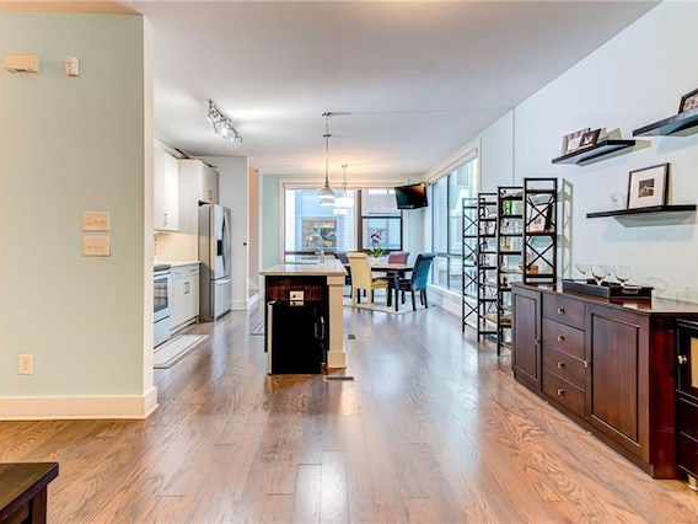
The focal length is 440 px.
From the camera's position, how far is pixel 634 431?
7.10ft

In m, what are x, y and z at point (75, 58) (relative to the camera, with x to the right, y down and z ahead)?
(-1.76, -1.31, 2.77)

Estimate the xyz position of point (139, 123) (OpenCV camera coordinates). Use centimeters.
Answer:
(-136, -89, 280)

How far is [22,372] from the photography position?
9.06 feet

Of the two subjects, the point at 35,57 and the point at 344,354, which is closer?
the point at 35,57

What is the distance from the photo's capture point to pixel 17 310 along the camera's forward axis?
2.75 metres

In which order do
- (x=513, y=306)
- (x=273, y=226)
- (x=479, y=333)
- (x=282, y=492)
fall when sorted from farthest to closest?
(x=273, y=226), (x=479, y=333), (x=513, y=306), (x=282, y=492)

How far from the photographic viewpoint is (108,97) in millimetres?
2790

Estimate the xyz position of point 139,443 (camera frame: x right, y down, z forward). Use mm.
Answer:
(-1168, 1010, 2408)

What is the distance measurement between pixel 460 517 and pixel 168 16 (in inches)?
127

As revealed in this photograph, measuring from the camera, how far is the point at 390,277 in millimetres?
7529

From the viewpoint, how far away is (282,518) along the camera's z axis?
5.70 ft

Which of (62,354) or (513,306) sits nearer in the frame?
(62,354)

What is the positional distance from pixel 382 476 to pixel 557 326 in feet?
5.28

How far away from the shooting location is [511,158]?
481 cm

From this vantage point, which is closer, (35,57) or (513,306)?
(35,57)

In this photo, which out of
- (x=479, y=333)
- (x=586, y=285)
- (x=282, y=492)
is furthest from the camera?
(x=479, y=333)

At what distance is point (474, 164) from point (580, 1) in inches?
151

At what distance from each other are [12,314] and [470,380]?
10.8 feet

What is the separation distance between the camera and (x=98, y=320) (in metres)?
2.79

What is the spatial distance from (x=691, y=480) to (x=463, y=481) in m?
1.03

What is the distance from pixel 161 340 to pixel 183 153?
130 inches

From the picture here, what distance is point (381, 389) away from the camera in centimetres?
334
